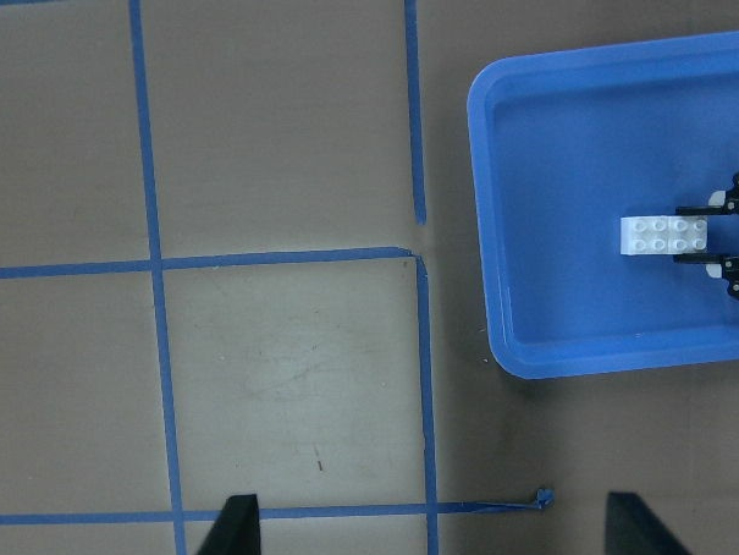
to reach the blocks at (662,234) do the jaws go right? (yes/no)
yes
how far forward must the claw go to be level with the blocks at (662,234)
Around 12.8 inches forward.
